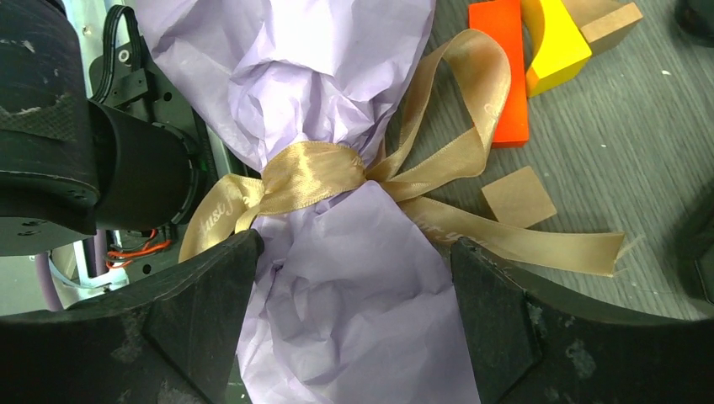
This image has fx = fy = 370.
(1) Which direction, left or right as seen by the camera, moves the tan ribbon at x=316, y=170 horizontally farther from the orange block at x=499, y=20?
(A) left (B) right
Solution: (A)
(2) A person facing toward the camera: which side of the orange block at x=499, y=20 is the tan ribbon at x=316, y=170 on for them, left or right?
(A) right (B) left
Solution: (A)
